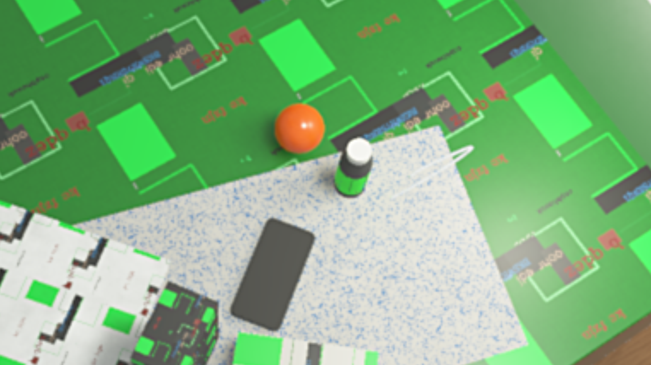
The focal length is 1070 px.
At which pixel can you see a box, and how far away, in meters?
(176, 343), 1.197 meters

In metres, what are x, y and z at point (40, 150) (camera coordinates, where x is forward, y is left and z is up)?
(1.450, 0.389, 0.043)

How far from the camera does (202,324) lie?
1.209m

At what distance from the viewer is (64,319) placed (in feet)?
4.466

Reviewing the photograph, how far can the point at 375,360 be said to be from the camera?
134.8cm

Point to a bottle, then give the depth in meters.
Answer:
[354,169], 1.385 meters

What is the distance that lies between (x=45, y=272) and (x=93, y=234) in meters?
0.079

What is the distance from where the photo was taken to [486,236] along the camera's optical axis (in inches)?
57.53

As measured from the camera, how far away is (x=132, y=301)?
1.379 metres

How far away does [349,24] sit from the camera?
1.571 m

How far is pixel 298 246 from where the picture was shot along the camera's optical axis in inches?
55.96

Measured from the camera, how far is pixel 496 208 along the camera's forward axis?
4.850 ft

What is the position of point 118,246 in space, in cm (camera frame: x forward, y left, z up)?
(140.7, 27.4, -8.5)
